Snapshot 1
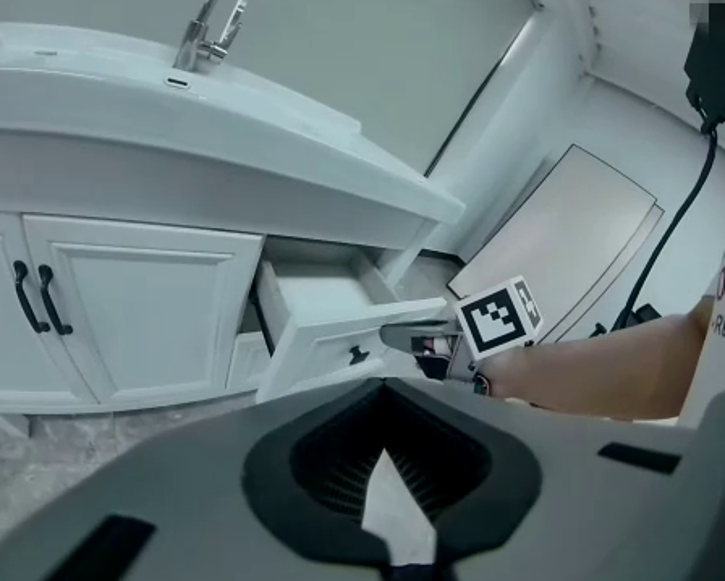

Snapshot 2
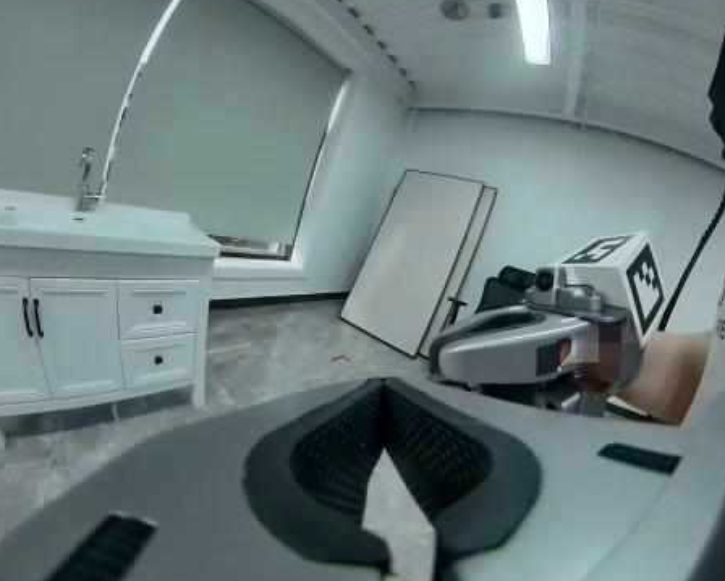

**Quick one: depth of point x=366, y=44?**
1.76 m

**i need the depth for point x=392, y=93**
2.44 m

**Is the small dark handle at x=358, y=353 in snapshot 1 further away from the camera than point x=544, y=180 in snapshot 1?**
no

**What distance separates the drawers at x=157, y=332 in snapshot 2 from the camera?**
0.79 m

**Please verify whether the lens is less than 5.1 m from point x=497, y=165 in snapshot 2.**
yes

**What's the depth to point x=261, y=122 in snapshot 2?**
1.81 m

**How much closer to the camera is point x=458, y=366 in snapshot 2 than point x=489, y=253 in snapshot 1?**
1.86 m

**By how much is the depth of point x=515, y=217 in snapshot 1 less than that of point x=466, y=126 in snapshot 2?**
0.51 m

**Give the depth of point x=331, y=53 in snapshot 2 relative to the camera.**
1.85 m

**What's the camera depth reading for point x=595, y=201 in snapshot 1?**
1.44 m

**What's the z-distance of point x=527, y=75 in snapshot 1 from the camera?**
1.29 m

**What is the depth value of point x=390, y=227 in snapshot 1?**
0.43 m

